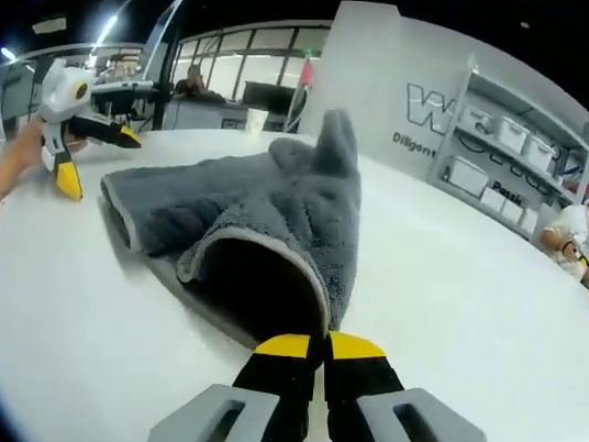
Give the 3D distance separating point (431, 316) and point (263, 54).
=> ~4.54 metres.
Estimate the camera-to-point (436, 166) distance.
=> ~1.67 metres.
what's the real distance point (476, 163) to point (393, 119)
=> ~1.06 metres.
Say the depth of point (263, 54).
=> ~3.40 metres.
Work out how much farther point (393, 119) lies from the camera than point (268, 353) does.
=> ~2.19 metres.
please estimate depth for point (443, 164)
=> ~1.93 metres.
